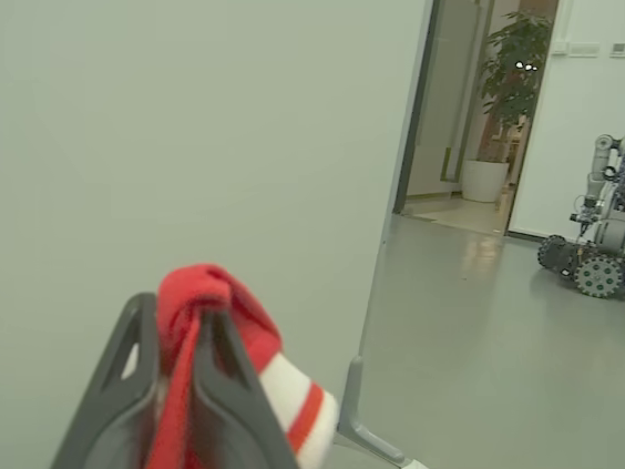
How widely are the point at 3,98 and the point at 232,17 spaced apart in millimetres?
258

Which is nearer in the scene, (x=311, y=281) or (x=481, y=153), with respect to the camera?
(x=311, y=281)

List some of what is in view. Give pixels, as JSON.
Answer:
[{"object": "red strap", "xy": [202, 303]}]

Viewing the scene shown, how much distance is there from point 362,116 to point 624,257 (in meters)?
2.654

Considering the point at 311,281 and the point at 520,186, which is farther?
the point at 520,186

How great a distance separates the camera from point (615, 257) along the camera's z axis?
3.010 m

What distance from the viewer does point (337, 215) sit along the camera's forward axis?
77.1 centimetres

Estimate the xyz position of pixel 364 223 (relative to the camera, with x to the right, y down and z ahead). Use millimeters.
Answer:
(69, -14, 820)

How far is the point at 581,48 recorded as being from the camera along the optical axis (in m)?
3.885

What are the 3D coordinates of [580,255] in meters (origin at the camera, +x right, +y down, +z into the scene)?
(1.268, 0.116, 3.068)

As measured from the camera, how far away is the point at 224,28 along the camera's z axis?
57.3 cm

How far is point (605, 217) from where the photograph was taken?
3154 mm

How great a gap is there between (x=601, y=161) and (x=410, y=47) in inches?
111.16

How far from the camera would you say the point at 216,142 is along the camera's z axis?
59.4cm

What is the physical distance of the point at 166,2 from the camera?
0.516 m

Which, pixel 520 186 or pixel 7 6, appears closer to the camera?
pixel 7 6

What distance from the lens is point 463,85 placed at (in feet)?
15.056

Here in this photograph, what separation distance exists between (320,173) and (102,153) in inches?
12.13
